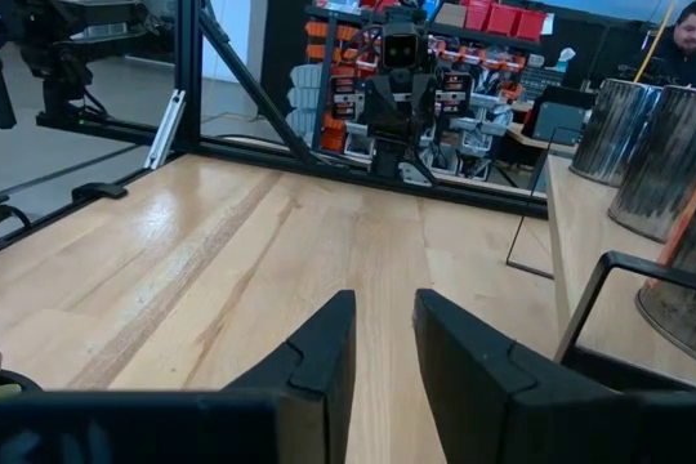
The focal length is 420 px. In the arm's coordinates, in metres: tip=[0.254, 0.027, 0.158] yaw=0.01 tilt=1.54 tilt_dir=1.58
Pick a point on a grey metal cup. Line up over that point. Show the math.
Grey metal cup: at (627, 98)
Spot straight below the gripper: below the picture
Gap right in the picture: about 0.229 m
Gap up in the picture: about 0.286 m
Picture right, in the arm's axes = (cos(yaw), sin(yaw)) = (cos(0.01), sin(0.01)) = (1.000, 0.010)
Picture up, in the arm's axes = (-sin(yaw), cos(yaw)) = (-0.010, 1.000)
Move = gap right * picture right + gap up * picture up = 0.229 * (1.000, 0.010) + 0.286 * (-0.010, 1.000) = (0.226, 0.288) m
Goal = tip + move = (0.254, 0.027) + (0.226, 0.288) = (0.480, 0.315) m
Length of the move = sqrt(0.226^2 + 0.288^2) = 0.366 m
Already lined up (within 0.02 m)? 0.366 >= 0.02, so no
